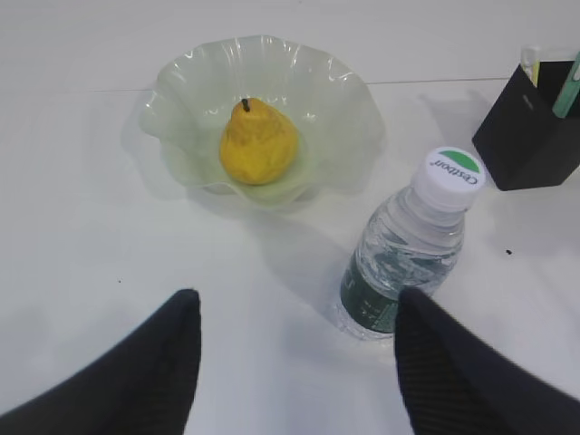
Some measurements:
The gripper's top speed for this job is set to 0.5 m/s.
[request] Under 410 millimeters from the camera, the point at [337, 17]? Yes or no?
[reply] No.
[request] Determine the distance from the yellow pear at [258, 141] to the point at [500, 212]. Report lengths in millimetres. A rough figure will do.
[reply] Best guess: 247 millimeters.
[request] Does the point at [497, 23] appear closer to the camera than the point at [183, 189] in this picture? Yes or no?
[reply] No.
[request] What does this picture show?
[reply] A yellow pear in a pale green wavy-edged dish and a clear bottle with a white cap sit on a white surface, with dark gripper fingers in the foreground.
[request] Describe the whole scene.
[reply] A white surface holds a pale green dish with a wavy rim and a yellow pear in it, and a clear bottle with a white cap stands to the right. A black container with a few things in it is partly visible at the upper right. Two dark, blurry gripper fingers reach in from the bottom of the view.
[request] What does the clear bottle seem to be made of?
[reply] Clear plastic
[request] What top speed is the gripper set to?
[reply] 0.5 m/s
